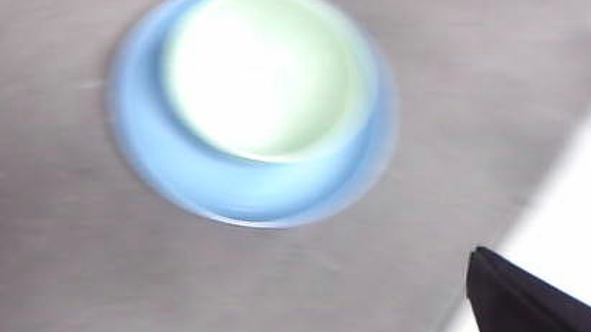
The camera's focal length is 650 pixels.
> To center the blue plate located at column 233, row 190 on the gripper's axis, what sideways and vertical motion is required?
It's 0.1 in right and 5.5 in down.
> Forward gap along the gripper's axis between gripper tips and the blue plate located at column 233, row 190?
The blue plate located at column 233, row 190: 12.0 in.
